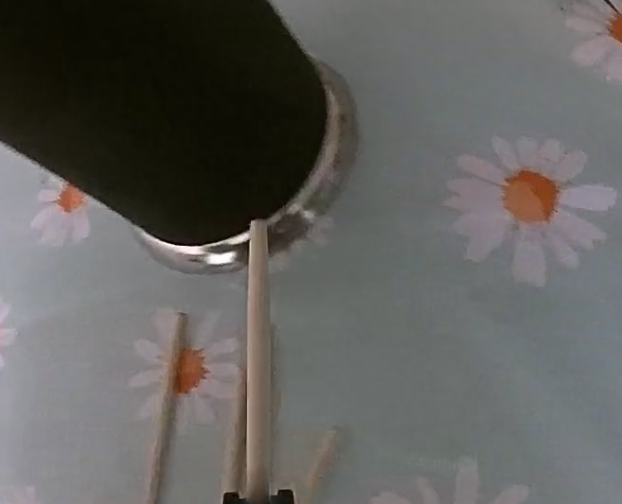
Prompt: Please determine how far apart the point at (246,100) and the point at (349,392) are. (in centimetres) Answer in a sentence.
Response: It comes to 10.9 cm.

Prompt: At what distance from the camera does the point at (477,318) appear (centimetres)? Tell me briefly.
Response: Roughly 19.9 cm from the viewpoint.

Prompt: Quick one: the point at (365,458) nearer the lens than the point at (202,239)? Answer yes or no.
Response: yes

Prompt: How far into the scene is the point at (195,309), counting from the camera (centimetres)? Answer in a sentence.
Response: That's 24.4 cm.

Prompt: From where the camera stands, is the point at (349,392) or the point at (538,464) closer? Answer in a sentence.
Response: The point at (538,464) is in front.

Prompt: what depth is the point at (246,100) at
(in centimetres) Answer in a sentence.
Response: It's 19.1 cm away.

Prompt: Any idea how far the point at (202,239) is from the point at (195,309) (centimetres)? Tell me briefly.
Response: Estimated: 3.1 cm.

